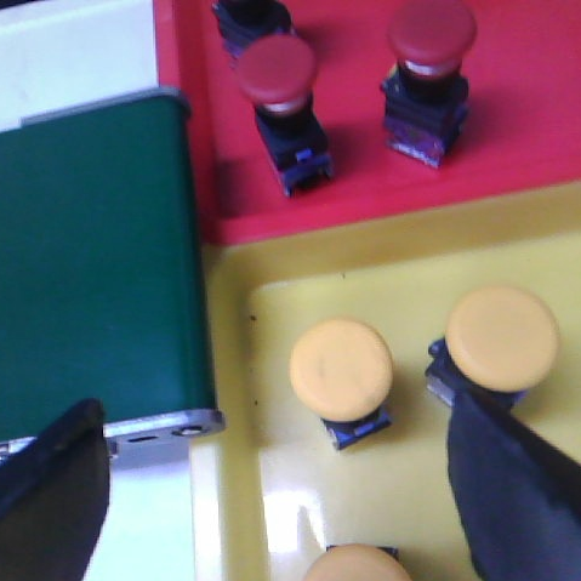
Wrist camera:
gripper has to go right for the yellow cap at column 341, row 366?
Yes
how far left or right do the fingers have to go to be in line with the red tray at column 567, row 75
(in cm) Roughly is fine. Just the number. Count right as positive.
+16
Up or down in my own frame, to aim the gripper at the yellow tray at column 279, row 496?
down
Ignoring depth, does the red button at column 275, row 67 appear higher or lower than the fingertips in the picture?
Higher
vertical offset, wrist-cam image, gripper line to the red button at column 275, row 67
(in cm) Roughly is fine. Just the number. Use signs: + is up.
+6
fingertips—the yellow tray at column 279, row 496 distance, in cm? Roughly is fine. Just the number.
17
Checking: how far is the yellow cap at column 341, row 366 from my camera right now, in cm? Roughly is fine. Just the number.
21
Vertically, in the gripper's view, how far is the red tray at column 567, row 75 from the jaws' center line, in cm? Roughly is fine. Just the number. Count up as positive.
+6
